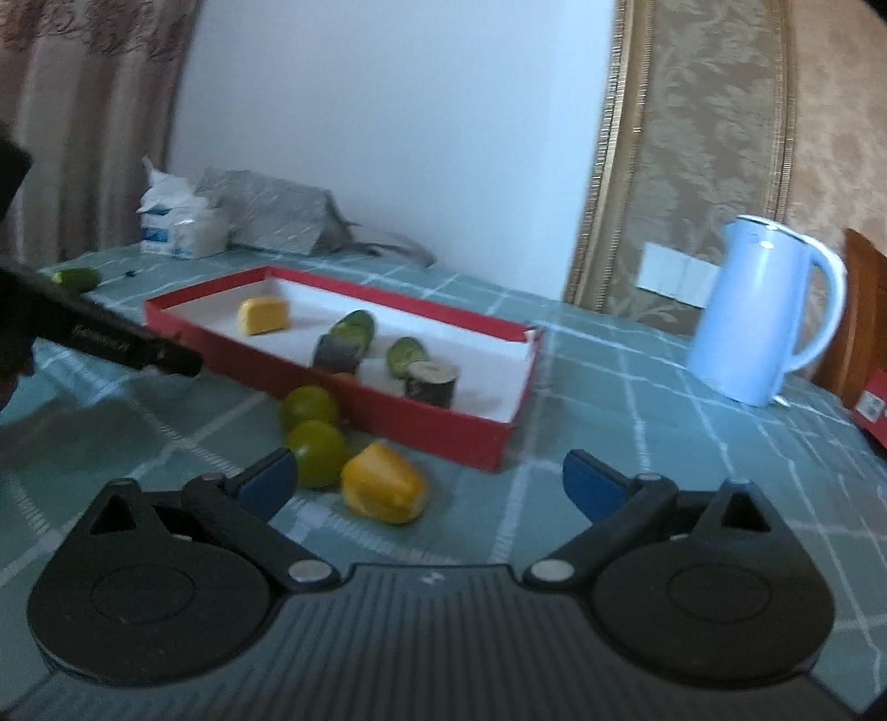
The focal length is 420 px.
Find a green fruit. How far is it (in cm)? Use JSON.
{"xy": [319, 446], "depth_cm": 18.8}
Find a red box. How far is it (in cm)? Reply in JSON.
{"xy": [475, 441], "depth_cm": 22.7}
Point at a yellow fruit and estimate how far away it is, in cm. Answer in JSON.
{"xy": [380, 484], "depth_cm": 18.1}
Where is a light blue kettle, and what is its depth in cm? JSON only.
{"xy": [743, 354], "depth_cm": 40.5}
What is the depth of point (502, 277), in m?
0.865
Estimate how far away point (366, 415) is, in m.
0.242
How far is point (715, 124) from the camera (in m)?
0.555
